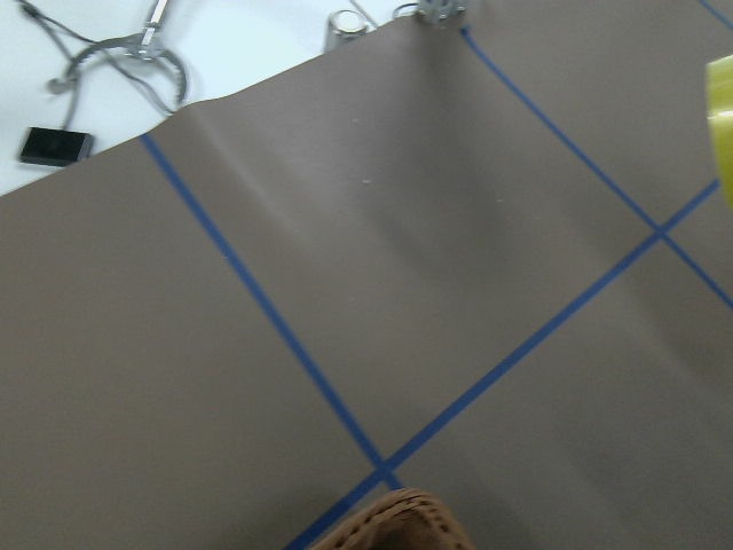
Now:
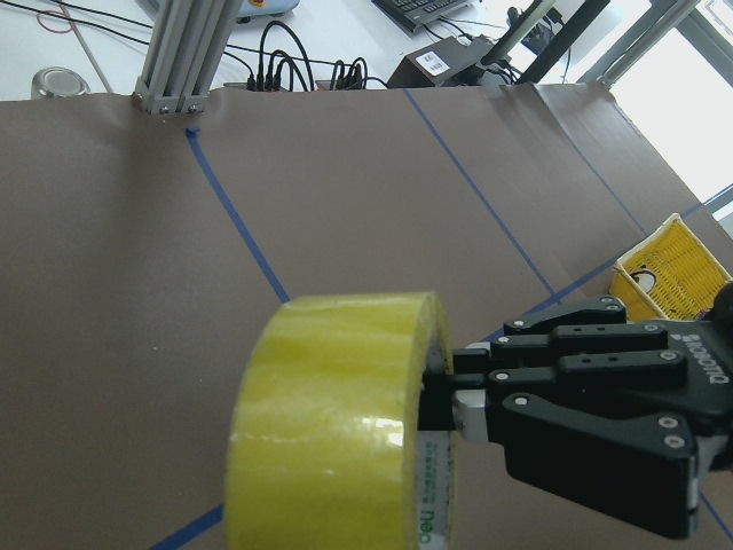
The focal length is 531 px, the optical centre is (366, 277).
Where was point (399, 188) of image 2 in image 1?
[641, 28]
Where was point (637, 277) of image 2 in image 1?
out of view
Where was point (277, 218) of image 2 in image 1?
[551, 83]
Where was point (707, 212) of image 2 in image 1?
out of view
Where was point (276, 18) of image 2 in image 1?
out of view
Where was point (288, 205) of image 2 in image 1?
[555, 70]
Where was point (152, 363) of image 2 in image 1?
[506, 211]
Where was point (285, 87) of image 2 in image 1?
out of view
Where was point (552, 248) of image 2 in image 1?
out of view
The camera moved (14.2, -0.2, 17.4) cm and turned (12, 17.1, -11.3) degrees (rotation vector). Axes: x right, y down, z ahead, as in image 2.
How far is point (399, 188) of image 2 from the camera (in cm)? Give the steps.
Match in image 1: (641, 28)
Lens distortion: small
With the camera's turn undone = (641, 28) rotated by (-12, -17.1, 11.3) degrees = (478, 205)
Shift in x = 478 - 399 = 79 px
Pixels from centre = 478 - 366 = 112 px
Depth = (focal length * move right - pixels from centre * move ahead) / shift = (531 * 14.2 - 112 * 17.4) / 79 = (7540.2 - 1948.8) / 79 = 5591.4 / 79 = 70.8 cm
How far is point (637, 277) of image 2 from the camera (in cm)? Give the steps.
Match in image 1: out of view, so can't triangulate
Depth ≈ 81.5 cm
